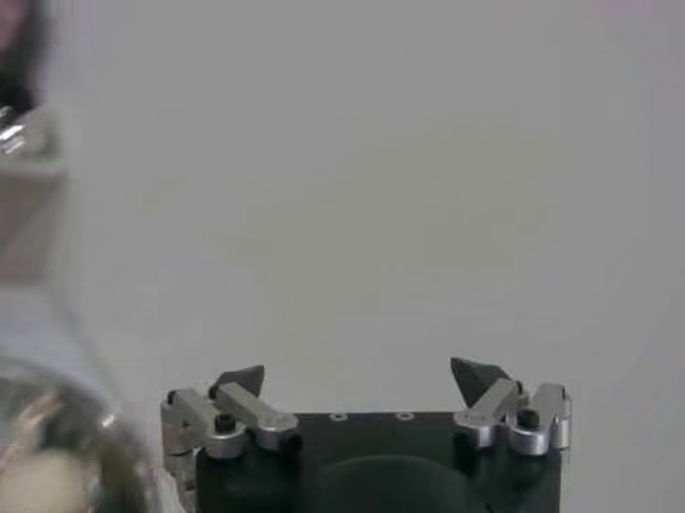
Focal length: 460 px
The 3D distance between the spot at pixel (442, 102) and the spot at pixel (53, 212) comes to 76.7 cm.
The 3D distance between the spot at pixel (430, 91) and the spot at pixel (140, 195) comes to 49.3 cm.
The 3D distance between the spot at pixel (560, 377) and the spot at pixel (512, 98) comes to 24.5 cm.
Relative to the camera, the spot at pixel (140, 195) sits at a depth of 72.5 cm.
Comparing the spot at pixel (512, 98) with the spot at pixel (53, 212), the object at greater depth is the spot at pixel (53, 212).
